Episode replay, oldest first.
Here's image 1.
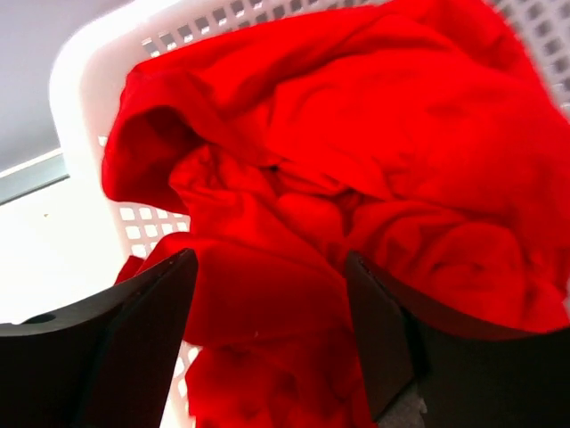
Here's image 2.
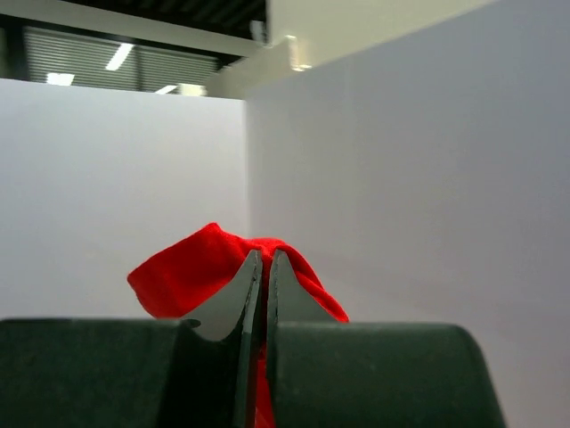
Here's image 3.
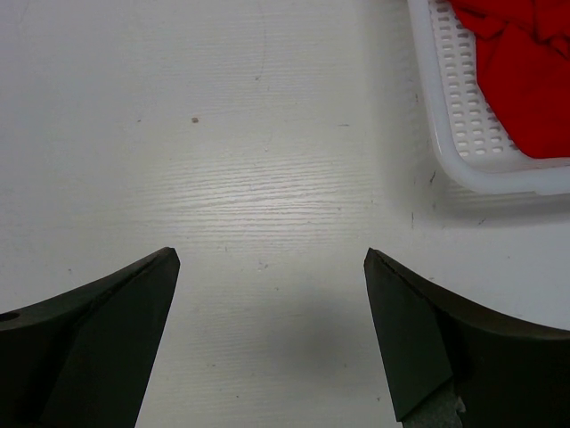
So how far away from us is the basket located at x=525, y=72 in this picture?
31.7 centimeters
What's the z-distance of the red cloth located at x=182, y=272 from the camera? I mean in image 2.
15.2 centimeters
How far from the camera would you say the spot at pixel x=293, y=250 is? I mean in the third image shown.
32.6 centimeters
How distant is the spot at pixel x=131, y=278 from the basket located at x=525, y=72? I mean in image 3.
37.3 centimeters
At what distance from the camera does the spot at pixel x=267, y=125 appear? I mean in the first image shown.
19.6 centimeters
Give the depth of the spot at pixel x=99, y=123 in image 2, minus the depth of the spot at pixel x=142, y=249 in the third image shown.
43.7 centimeters
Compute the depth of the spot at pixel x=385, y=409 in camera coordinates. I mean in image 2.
2.9 centimeters
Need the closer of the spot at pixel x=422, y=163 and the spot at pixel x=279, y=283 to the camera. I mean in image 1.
the spot at pixel x=279, y=283
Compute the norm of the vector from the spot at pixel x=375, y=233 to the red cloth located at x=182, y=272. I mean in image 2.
50.9 centimeters
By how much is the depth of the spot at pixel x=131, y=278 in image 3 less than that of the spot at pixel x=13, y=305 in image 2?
59.9 centimeters
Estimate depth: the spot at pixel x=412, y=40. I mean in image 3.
34.0 centimeters
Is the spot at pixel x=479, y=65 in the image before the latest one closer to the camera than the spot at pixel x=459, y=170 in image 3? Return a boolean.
false
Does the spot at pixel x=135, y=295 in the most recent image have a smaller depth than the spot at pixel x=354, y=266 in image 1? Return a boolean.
true
